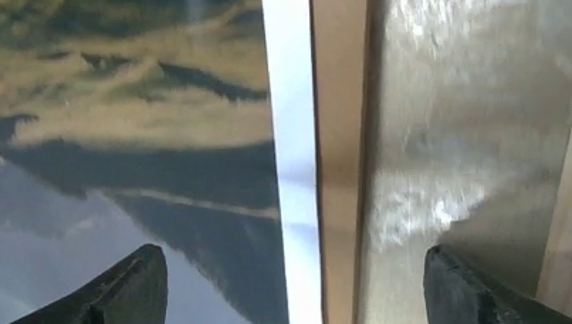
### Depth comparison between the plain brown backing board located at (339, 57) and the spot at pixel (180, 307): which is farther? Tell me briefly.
Looks like the spot at pixel (180, 307).

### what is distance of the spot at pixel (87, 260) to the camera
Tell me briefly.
It's about 23.1 cm away.

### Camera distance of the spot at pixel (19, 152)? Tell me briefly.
22.8 cm.

